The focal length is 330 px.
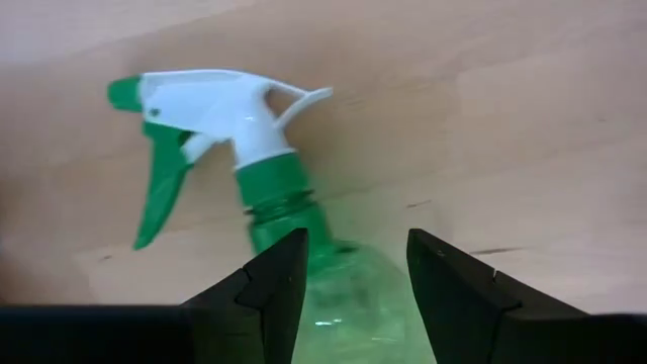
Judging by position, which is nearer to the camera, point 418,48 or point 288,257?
point 288,257

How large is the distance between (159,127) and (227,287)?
96 mm

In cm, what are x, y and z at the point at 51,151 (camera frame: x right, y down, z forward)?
(-13.4, -1.7, 15.7)

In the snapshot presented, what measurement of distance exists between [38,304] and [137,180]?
0.118 m

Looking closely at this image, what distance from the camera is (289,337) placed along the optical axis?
0.080 metres

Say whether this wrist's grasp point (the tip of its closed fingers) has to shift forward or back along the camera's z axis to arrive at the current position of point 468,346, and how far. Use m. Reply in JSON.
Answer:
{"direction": "back", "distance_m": 0.040}

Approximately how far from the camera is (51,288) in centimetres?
18.8

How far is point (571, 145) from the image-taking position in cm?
15.4

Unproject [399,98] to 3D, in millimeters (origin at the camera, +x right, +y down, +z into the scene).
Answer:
(33, -39, 147)

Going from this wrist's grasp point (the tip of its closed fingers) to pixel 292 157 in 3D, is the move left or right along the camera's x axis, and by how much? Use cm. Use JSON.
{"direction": "left", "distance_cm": 2.4}

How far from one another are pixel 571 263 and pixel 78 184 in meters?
0.265

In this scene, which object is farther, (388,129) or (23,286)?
(23,286)

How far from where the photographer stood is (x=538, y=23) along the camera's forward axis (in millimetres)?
135

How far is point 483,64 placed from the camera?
0.464 ft

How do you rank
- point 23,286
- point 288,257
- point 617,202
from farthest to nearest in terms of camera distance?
point 23,286, point 617,202, point 288,257

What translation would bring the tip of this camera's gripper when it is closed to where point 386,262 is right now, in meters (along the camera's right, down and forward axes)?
(0.023, 0.023, 0.069)

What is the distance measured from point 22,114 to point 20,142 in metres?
0.014

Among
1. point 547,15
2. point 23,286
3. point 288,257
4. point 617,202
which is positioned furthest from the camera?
point 23,286

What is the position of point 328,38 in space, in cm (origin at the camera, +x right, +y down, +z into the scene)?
(0.1, -6.2, 13.8)

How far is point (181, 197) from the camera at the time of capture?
0.166 m

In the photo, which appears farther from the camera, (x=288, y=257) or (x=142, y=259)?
(x=142, y=259)

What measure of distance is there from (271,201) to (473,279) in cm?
7.8

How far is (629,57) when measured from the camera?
5.50 inches

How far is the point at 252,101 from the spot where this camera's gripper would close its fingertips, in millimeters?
66

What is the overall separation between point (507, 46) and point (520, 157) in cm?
5.2

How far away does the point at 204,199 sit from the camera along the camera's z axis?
0.546ft

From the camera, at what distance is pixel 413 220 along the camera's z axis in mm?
170
